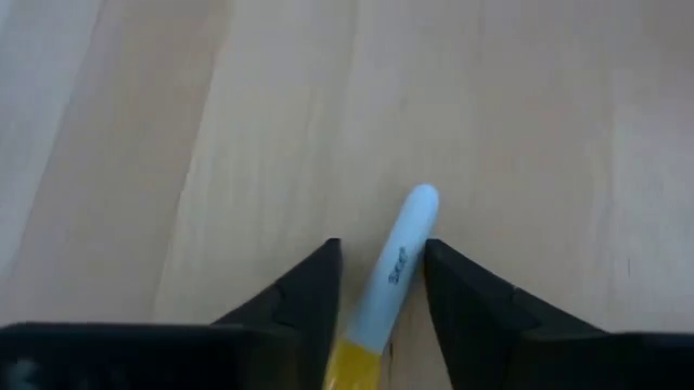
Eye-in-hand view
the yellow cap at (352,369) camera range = 87 millimeters.
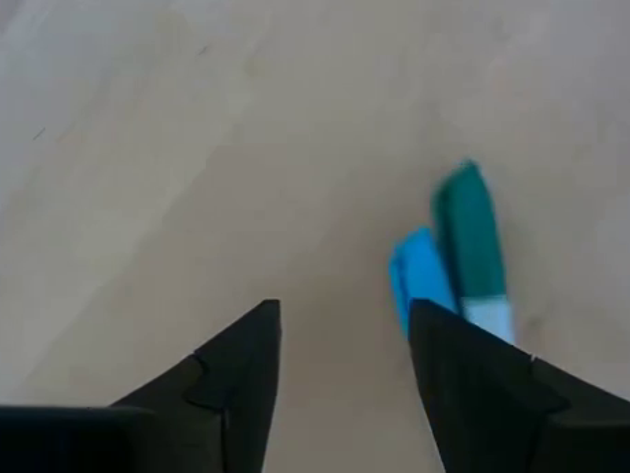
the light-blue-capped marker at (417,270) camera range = 126 millimeters.
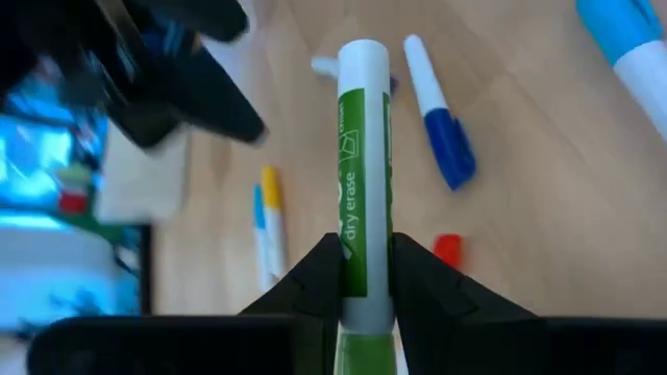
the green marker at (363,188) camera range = 99 millimeters.
